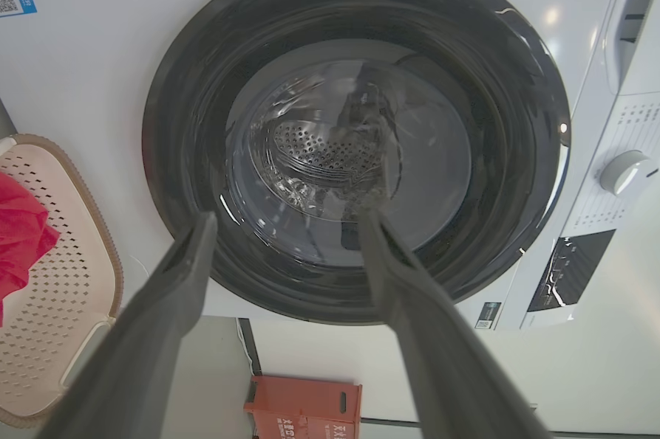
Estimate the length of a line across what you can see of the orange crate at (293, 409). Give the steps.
Real span ≈ 45.2 cm
Edges: (245, 409), (360, 409)
Span in the image = 360 − 245 = 115 px
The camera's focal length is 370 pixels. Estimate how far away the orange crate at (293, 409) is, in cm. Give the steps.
Depth = focal length × real span ÷ span in the image = 370 × 45.2 ÷ 115 = 145.4 cm
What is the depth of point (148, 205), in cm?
53.5
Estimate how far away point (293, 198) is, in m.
0.533
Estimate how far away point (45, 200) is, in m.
0.475
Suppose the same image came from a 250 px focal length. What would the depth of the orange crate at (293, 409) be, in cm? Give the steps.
Depth = focal length × real span ÷ span in the image = 250 × 45.2 ÷ 115 = 98.3 cm
